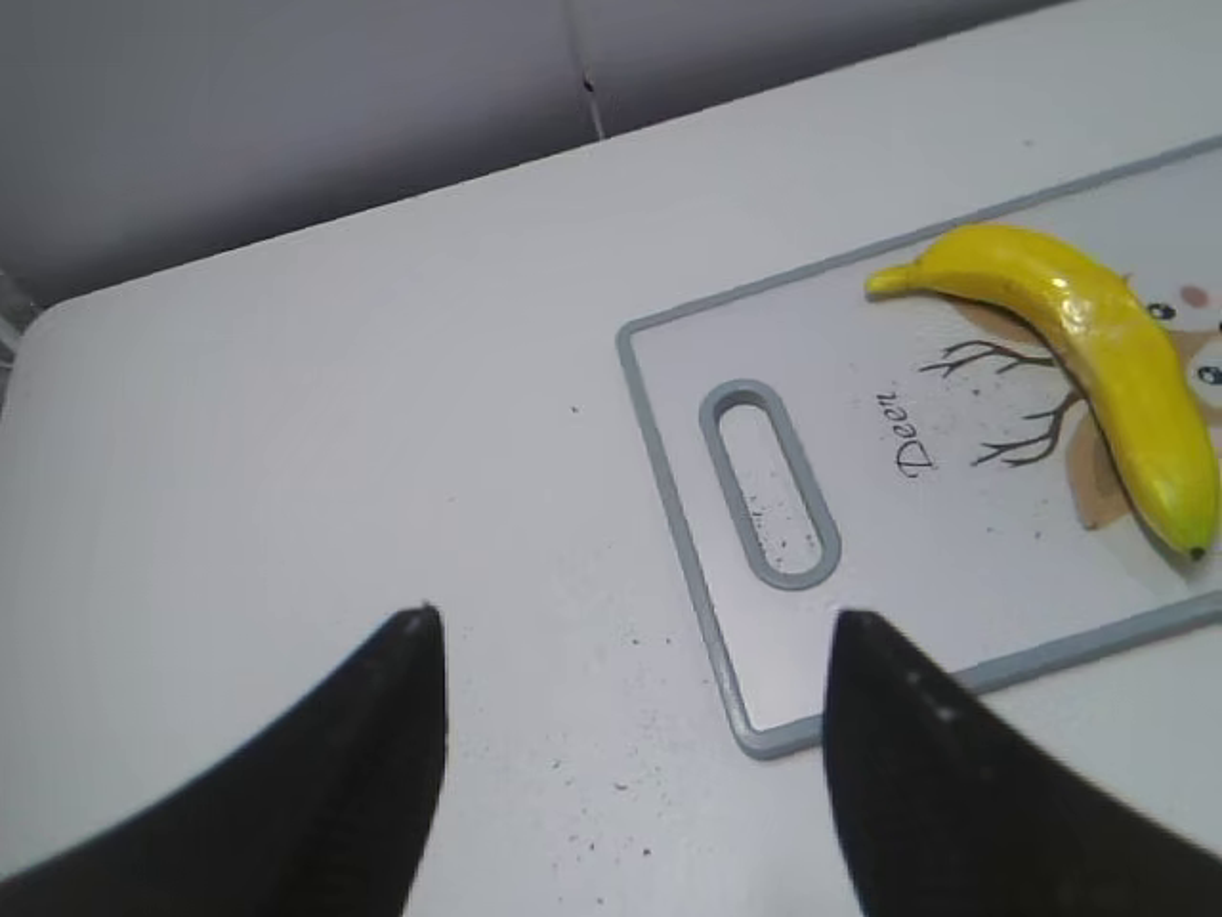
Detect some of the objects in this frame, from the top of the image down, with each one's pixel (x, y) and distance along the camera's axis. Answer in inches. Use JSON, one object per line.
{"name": "yellow banana", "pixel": [1131, 375], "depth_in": 14.9}
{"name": "white cutting board", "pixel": [988, 520], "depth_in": 15.3}

